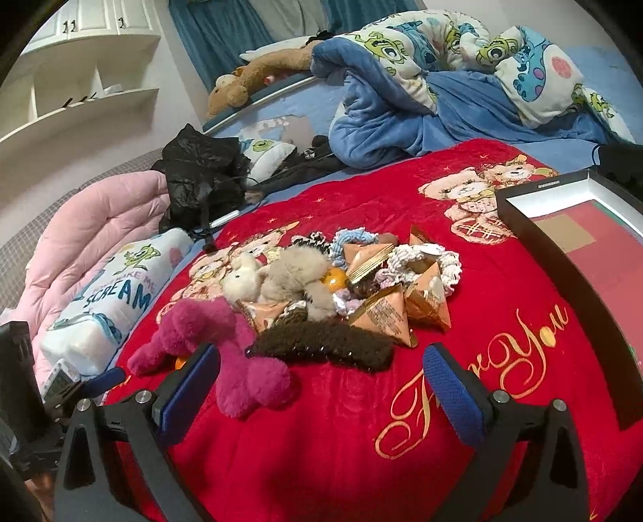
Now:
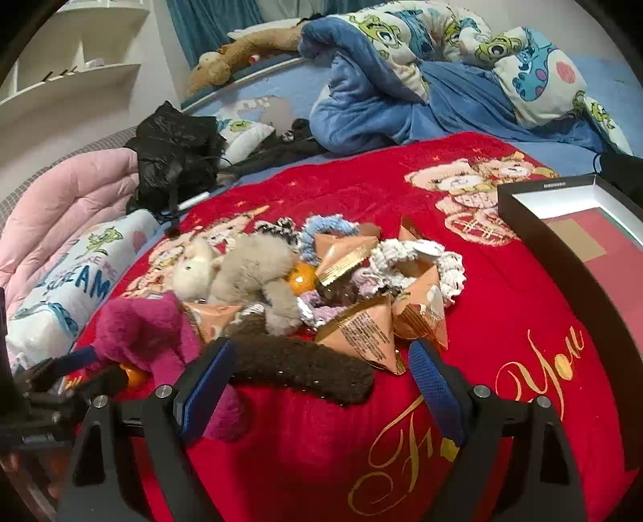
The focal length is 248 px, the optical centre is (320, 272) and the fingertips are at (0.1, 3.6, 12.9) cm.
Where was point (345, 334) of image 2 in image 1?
[370, 315]
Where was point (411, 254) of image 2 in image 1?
[418, 255]
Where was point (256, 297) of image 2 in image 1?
[299, 296]
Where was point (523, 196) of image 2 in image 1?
[517, 198]
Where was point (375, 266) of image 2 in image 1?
[392, 266]
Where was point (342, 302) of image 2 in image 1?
[367, 294]
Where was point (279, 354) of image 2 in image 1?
[321, 333]
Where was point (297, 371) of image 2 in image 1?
[334, 346]
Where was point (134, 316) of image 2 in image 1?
[200, 312]
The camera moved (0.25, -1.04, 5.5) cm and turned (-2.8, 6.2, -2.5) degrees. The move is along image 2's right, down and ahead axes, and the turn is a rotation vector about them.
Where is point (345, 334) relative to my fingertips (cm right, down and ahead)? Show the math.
In image 1: (370, 315)
Lens distortion: small
With the camera's turn undone = (370, 315) rotated by (2.8, -6.2, 2.5) degrees = (341, 304)
Disparity in y = 304 − 334 = -30 px
Pixels from centre = 304 − 272 = 32 px
Depth = (focal length × move down − pixels from centre × move ahead) / disparity = (248 × (-1.04) − 32 × 5.5) / (-30) = (-257.92 − 176) / (-30) = -433.92 / (-30) = 14.5 cm
Right of the camera = (x − centre x) × depth / focal length = (345 − 320) × 14.5 / 248 = 1.5 cm
Down from the camera = (y − centre y) × depth / focal length = (334 − 272) × 14.5 / 248 = 3.6 cm
From the fingertips = (right, down, depth) − fingertips = (1.5, 3.6, 14.5) − (0.1, 3.6, 12.9) = (1.4, 0.0, 1.6) cm
Between the fingers? no
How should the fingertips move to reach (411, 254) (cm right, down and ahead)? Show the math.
In image 1: (418, 255)
Lens distortion: too large to triangulate
Estimated depth ≈ 17.4 cm
Right of the camera ≈ 6.7 cm
Down from the camera ≈ -1.3 cm
From the fingertips = (right, down, depth) − fingertips = (6.7, -1.3, 17.4) − (0.1, 3.6, 12.9) = (6.6, -4.9, 4.5) cm
Between the fingers? no
